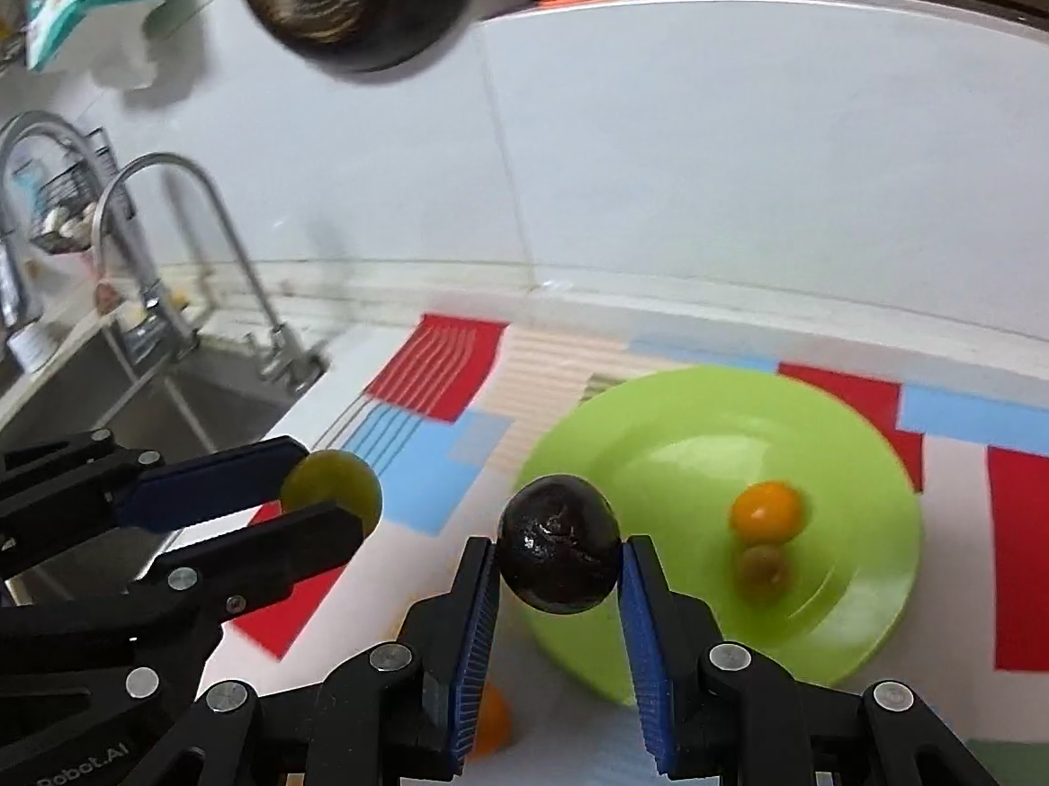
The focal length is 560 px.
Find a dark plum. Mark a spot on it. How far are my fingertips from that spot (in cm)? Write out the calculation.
Where the fingertips would meet: pixel (563, 555), depth ≈ 12.9 cm
Dark plum: pixel (560, 543), depth ≈ 11.1 cm
Ahead = object depth - fingertip depth = 11.1 - 12.9 = -1.8 cm
Right of the fingertips ≈ -0.1 cm
Down from the fingertips ≈ -0.8 cm
Total distance = sqrt(ahead^2 + right^2 + down^2) = sqrt((-1.8)^2 + (-0.1)^2 + (-0.8)^2) = 2.0 cm
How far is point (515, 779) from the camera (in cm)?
20.1
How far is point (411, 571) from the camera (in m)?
0.294
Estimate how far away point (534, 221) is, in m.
0.380
